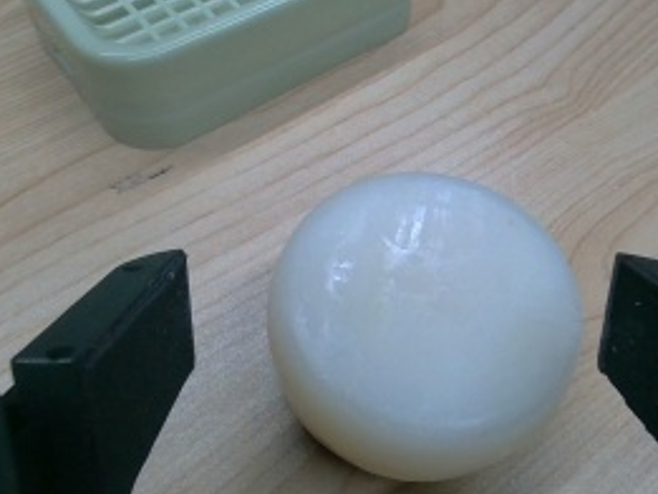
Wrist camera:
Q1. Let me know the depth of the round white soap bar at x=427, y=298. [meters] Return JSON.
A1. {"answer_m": 0.11}

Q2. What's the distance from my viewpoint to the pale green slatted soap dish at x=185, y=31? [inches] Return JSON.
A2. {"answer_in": 6}

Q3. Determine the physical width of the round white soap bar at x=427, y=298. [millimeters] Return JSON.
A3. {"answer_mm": 63}

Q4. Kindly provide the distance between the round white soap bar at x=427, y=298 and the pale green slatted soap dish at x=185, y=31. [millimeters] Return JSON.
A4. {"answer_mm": 103}

